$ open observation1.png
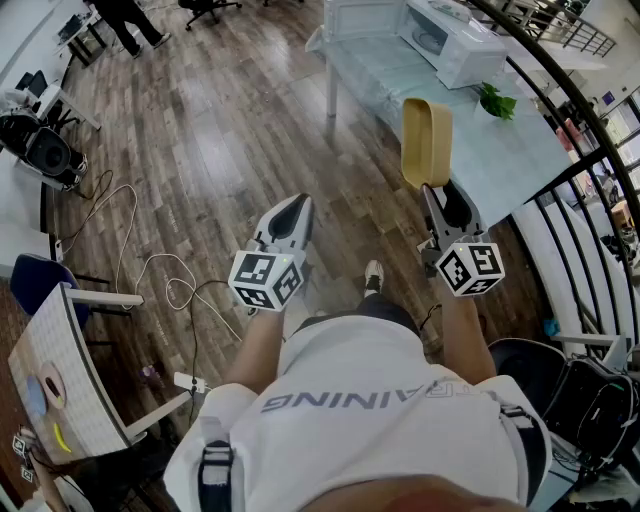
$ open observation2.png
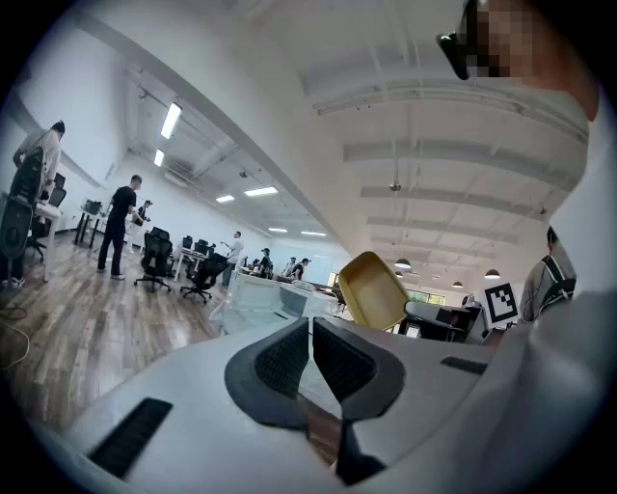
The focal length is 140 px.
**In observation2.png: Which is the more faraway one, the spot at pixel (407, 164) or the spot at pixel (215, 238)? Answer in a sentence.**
The more distant is the spot at pixel (215, 238).

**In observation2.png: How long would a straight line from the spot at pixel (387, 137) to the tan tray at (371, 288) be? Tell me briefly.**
Roughly 9.6 feet.

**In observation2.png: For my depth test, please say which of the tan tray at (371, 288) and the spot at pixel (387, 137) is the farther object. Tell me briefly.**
Looks like the spot at pixel (387, 137).

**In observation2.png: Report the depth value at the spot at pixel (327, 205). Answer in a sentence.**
The depth is 8.4 feet.

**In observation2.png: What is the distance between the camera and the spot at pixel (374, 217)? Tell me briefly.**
Roughly 16.0 feet.

